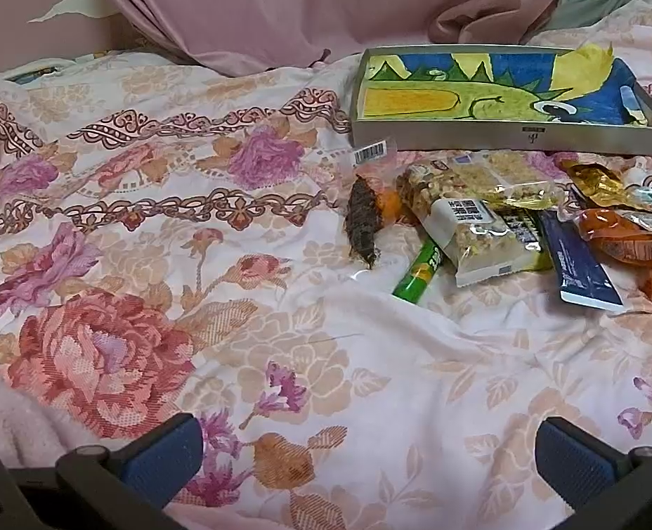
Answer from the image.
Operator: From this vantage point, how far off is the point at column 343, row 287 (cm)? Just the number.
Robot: 34.0
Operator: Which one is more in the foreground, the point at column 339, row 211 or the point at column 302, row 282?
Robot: point at column 302, row 282
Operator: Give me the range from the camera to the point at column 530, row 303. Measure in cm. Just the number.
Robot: 33.0
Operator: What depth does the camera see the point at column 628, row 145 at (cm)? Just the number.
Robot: 48.2
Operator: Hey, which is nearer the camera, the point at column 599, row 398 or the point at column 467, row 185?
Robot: point at column 599, row 398
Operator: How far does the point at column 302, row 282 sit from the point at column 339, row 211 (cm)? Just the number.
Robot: 11.6
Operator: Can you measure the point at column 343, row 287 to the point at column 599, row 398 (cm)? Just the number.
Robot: 17.5
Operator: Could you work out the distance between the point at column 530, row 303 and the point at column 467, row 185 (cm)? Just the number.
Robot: 12.7
